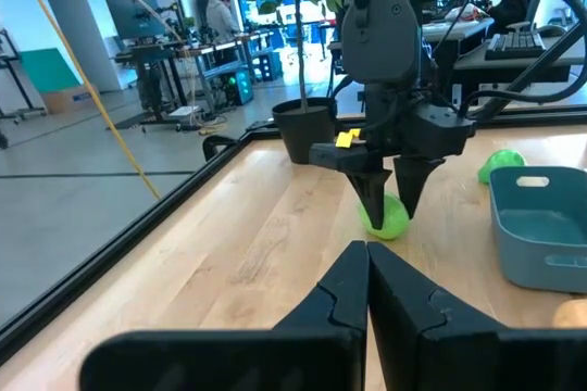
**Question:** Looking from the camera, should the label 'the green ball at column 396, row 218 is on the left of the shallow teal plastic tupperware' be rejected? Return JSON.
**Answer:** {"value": "no"}

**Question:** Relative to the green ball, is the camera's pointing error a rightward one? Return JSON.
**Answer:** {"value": "no"}

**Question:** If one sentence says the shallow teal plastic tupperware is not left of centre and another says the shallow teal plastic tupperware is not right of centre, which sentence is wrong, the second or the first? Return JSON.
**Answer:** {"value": "the second"}

